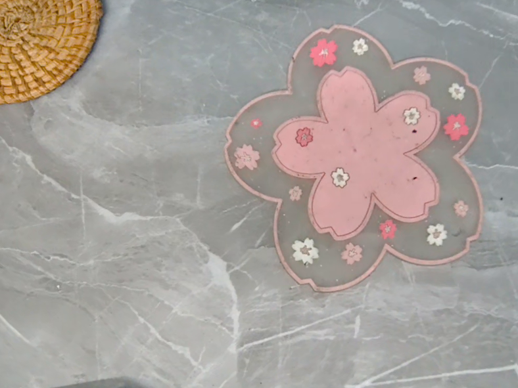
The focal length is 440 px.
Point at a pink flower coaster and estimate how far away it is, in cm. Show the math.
Position in the image: (365, 133)
Opposite edges: (240, 183), (480, 121)
Size in pixels = sqrt((480 - 240)^2 + (183 - 121)^2) = 248 px
Physical size: about 14.7 cm
Distance = focal length * physical size / size in pixels = 440 * 14.7 / 248 = 26.1 cm
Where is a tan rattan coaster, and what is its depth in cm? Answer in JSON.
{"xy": [14, 26], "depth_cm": 28.1}
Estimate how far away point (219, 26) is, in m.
0.28
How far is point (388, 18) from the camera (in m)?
0.28
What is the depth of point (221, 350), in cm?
23.9
